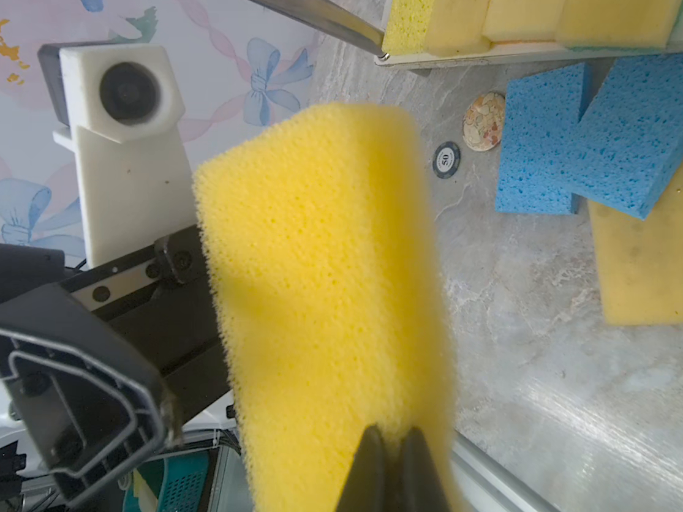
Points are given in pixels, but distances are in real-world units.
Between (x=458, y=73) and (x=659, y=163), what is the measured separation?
25.7cm

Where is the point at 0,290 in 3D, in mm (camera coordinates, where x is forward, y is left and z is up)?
(214, 155, -13)

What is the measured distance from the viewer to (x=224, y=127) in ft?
2.41

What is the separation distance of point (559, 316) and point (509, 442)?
118 millimetres

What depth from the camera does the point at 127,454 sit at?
12.6 cm

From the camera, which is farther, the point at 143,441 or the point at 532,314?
the point at 532,314

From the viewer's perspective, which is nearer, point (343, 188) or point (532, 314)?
point (343, 188)

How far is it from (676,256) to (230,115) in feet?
2.24

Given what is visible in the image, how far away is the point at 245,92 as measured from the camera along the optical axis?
0.74 m

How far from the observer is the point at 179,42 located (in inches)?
26.27

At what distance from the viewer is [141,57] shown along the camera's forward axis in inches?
6.52

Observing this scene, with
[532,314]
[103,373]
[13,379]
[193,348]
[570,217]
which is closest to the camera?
[103,373]

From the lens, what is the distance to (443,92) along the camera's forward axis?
460mm

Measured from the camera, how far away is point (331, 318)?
0.09 metres

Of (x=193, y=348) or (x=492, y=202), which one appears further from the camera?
(x=492, y=202)

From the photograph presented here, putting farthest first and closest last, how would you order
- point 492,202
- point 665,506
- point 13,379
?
point 492,202, point 665,506, point 13,379

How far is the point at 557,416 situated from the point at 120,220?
0.34m

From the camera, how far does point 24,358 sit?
13.5cm

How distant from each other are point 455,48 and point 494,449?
0.34m

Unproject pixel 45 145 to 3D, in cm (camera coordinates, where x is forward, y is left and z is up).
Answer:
(61.4, 40.4, 14.8)

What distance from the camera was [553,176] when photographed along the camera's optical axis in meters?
0.33

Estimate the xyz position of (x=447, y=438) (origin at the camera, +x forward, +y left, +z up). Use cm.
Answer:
(9.1, -2.3, -3.7)

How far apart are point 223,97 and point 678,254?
68.8 cm
